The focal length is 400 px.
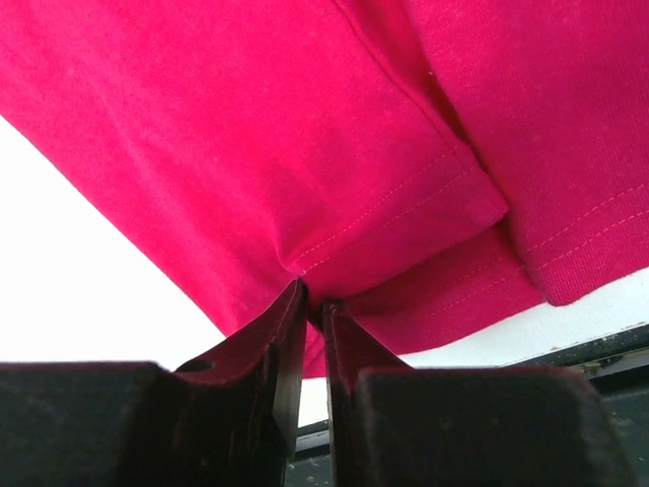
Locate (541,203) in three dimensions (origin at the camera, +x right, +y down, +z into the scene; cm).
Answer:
(5.6, -1.2, 10.4)

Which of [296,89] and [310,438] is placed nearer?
[296,89]

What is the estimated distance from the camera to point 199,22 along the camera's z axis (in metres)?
0.112

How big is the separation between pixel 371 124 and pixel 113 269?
150 mm

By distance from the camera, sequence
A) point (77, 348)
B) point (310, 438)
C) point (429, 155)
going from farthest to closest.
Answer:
point (77, 348) → point (310, 438) → point (429, 155)

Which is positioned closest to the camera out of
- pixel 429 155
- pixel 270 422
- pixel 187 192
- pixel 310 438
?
pixel 270 422

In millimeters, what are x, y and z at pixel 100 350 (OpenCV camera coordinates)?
(-137, 62, 238)

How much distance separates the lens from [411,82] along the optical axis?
0.338ft

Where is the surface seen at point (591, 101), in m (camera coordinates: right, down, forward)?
(0.062, -0.035, 0.093)

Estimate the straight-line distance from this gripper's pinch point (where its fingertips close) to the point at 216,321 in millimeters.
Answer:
47

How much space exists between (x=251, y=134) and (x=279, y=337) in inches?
2.50

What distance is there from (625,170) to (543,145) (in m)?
0.020

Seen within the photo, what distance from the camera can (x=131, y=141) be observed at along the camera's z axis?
137mm

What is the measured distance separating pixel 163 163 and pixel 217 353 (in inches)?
3.11

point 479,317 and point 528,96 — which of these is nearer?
point 528,96

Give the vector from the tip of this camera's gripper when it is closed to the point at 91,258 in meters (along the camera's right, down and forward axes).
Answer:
(-0.110, -0.014, 0.045)

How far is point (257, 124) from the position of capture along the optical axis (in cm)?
12.1

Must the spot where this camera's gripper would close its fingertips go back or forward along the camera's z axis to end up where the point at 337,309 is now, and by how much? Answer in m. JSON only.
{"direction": "back", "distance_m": 0.030}

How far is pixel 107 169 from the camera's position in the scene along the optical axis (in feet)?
0.487

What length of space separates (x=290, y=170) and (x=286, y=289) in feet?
0.141

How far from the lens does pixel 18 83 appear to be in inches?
5.60

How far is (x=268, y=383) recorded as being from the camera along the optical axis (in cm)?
8.1

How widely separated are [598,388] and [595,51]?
11.5 centimetres

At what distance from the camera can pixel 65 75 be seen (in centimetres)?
13.6

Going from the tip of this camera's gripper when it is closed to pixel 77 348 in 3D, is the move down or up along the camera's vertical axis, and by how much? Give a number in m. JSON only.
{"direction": "down", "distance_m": 0.044}

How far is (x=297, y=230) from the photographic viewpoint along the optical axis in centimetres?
13.3

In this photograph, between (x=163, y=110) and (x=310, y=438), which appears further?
(x=310, y=438)
